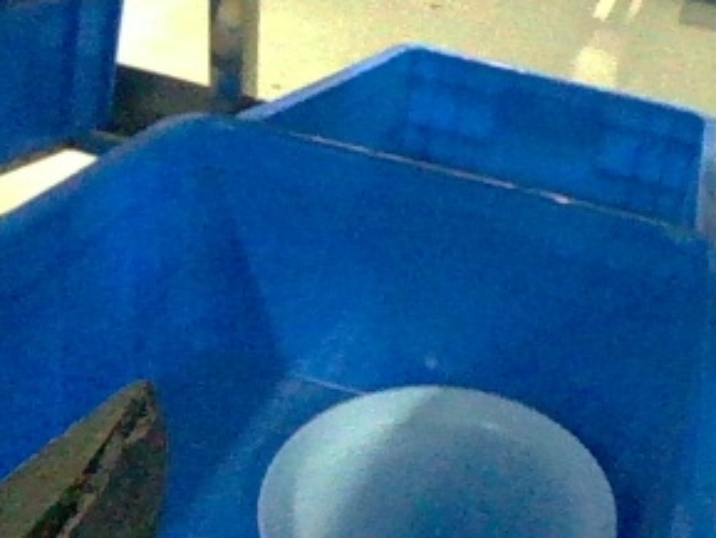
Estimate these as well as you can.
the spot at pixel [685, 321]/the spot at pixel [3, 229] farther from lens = The spot at pixel [685, 321].
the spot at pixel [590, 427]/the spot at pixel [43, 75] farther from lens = The spot at pixel [43, 75].
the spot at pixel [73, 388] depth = 540 millimetres.
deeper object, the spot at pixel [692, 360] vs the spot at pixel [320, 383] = The spot at pixel [320, 383].
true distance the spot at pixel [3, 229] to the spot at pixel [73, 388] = 122 millimetres.
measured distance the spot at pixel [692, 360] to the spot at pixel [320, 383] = 277 millimetres.
